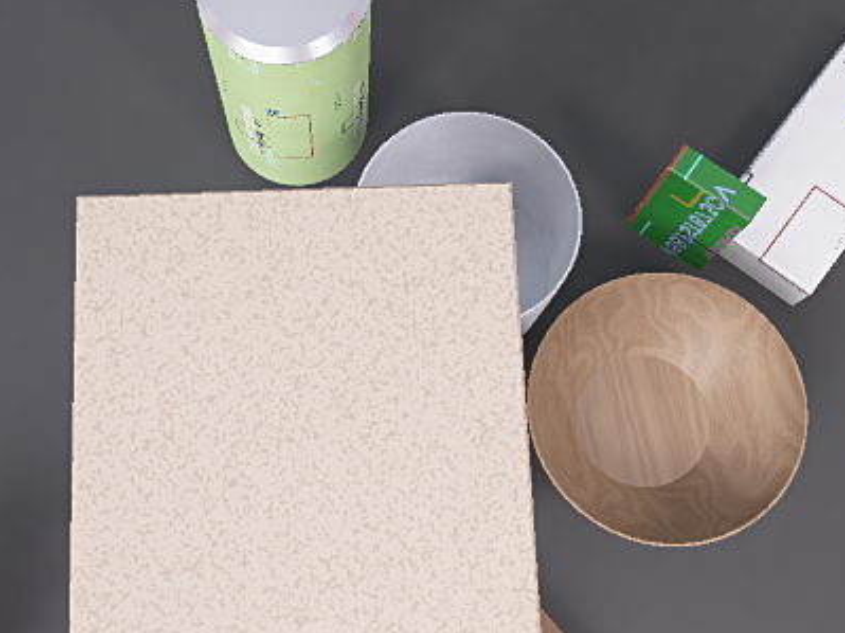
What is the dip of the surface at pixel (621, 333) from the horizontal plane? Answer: approximately 47 degrees
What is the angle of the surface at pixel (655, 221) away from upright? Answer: approximately 0 degrees
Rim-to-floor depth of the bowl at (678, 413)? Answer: approximately 3.6 cm
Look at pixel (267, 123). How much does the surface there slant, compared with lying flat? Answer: approximately 90 degrees
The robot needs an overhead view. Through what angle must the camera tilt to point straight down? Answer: approximately 16 degrees
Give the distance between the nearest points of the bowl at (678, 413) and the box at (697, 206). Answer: approximately 2.0 cm
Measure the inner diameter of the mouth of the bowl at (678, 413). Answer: approximately 11.4 cm
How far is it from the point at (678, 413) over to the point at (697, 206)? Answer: approximately 9.3 cm
